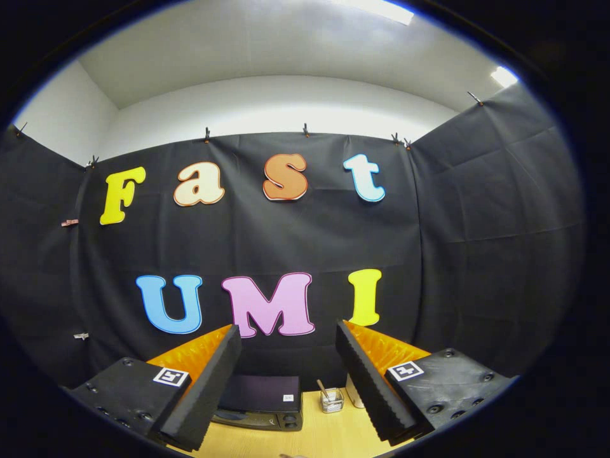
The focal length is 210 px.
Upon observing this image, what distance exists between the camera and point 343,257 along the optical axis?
800mm

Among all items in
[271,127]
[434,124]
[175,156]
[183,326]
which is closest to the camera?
[183,326]

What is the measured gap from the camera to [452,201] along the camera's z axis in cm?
74.2

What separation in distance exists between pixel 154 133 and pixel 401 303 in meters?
1.787

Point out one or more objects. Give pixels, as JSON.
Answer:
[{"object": "small clear holder", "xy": [332, 400]}, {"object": "toaster oven", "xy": [260, 402]}, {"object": "wooden table", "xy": [313, 436]}]

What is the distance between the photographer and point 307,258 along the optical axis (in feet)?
2.553

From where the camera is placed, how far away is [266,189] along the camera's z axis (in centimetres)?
81.5

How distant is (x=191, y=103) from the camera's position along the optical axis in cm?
100.2

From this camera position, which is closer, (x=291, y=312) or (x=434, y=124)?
(x=291, y=312)

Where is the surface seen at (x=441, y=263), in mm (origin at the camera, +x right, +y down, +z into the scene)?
(626, 171, 761)

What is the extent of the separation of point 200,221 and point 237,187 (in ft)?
0.725

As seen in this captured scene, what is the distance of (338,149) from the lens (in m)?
0.916

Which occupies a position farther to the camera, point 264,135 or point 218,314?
point 264,135

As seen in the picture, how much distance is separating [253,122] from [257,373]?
143.2 centimetres

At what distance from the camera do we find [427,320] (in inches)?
29.15

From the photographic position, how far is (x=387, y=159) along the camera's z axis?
95.1 centimetres

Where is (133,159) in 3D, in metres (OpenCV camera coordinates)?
(-0.899, -0.434, 0.734)

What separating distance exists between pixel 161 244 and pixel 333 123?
1.157 meters
